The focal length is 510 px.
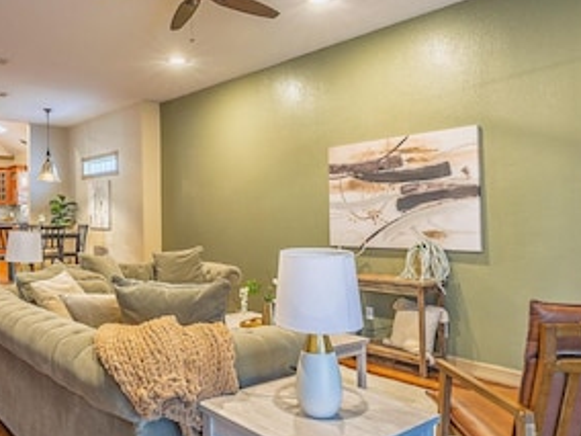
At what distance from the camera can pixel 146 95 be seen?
6.42 metres

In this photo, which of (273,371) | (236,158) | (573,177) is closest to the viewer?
(273,371)

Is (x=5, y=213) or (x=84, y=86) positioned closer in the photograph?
(x=84, y=86)

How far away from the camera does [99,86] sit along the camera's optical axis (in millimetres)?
5919

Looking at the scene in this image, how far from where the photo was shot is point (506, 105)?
386cm

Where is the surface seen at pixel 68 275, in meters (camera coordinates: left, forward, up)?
(1.53, 3.28, -0.39)

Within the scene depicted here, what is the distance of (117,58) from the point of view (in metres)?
4.89

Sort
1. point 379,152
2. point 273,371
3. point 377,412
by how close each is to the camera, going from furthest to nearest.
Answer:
1. point 379,152
2. point 273,371
3. point 377,412

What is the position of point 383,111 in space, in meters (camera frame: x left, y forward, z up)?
(-0.72, 4.49, 0.89)

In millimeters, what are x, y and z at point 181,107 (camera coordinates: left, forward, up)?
(1484, 6549, 1438)

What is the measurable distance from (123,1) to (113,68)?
1.72 metres

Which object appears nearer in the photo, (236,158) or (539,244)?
(539,244)

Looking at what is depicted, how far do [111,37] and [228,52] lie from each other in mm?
1121

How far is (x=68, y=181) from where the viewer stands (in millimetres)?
8517

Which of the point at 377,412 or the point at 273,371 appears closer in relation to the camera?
the point at 377,412

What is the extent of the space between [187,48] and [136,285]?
3.12 metres

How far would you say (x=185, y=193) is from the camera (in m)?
6.50

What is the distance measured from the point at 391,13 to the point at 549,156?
1.58 metres

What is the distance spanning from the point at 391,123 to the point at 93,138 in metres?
5.23

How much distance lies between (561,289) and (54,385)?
3.17m

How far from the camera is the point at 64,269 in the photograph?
3578 mm

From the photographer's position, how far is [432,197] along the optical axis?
4186mm

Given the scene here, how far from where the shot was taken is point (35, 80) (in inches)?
219
